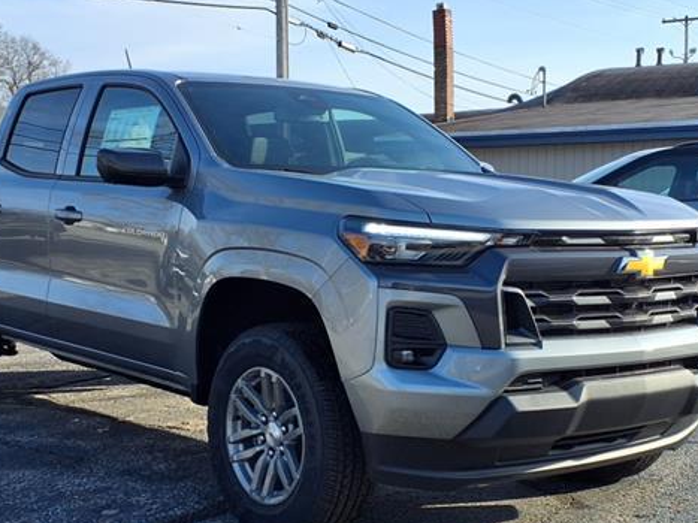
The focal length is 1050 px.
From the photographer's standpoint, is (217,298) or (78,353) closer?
(217,298)

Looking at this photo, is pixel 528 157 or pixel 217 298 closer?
pixel 217 298

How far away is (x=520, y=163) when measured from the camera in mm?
20904

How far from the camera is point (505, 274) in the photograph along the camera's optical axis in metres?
3.81

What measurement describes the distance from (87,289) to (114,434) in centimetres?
127

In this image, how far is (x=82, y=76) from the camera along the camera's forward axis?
5.95 metres

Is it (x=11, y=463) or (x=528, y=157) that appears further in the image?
(x=528, y=157)

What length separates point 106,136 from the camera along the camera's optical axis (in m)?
5.66

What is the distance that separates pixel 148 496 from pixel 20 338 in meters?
1.73

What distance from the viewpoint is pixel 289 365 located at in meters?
4.18

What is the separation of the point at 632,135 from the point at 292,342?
633 inches

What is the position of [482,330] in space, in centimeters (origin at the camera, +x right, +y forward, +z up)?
(47, 376, -25)

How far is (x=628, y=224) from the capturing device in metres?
4.18

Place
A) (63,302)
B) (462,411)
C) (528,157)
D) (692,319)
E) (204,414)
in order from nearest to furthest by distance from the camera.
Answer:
(462,411)
(692,319)
(63,302)
(204,414)
(528,157)

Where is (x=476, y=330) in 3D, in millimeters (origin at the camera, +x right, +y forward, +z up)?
(452, 3763, -247)

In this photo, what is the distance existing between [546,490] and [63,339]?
2.70m

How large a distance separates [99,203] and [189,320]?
958 mm

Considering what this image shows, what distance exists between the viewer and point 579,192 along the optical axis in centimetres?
458

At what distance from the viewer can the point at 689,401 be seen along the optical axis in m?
4.35

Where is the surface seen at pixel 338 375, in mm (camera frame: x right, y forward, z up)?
(-41, 4132, -449)

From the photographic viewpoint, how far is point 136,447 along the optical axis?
598cm

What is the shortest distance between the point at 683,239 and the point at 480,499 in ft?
4.88

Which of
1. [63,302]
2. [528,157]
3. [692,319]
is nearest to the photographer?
[692,319]
